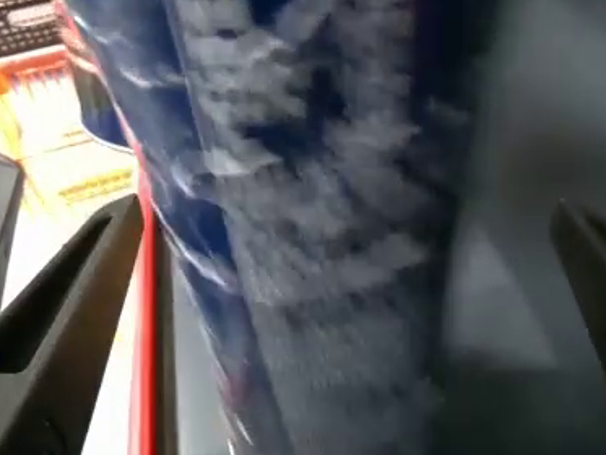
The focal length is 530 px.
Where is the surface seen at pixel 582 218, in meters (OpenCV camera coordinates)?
(0.058, -0.002, 0.109)

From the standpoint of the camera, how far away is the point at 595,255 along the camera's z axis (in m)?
0.10

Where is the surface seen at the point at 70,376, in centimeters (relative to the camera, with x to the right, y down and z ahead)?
(-3.8, 2.4, 8.6)

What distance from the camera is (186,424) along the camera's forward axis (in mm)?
197

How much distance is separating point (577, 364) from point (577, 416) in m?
0.02

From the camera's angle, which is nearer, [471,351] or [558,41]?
[471,351]

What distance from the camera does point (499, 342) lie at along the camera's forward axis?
0.22 m

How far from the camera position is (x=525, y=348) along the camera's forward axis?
0.22 m

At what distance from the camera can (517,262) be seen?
246 millimetres

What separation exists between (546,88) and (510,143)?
0.07 meters

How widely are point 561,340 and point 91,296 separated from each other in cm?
19.1

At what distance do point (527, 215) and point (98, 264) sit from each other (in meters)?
0.23

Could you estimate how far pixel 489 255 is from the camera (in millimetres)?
249

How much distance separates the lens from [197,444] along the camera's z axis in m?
0.19

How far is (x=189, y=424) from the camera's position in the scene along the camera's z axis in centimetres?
19.7

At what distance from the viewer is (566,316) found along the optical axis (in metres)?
0.22

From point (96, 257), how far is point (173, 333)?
0.13 metres

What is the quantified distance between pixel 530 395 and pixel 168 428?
5.40 inches

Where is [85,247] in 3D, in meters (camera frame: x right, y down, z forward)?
(-0.042, 0.004, 0.102)
